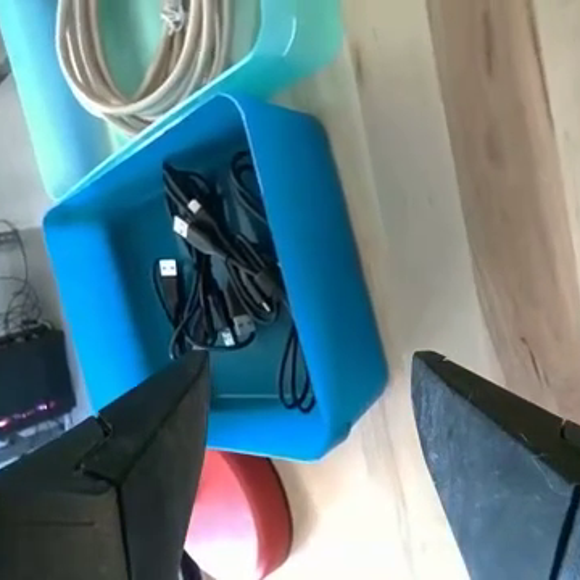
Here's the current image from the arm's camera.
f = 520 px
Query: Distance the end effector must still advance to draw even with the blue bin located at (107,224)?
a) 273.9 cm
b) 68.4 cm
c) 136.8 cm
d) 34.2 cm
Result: d) 34.2 cm
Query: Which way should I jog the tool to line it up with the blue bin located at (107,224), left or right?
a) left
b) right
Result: a) left
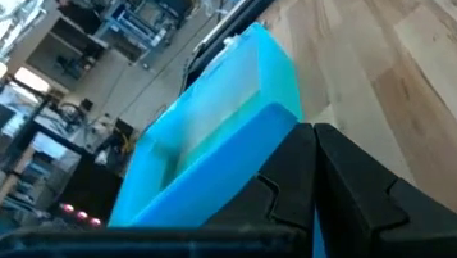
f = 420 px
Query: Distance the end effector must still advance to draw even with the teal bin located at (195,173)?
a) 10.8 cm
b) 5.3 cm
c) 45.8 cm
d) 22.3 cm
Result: d) 22.3 cm
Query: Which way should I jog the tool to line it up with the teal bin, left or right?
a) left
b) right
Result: a) left
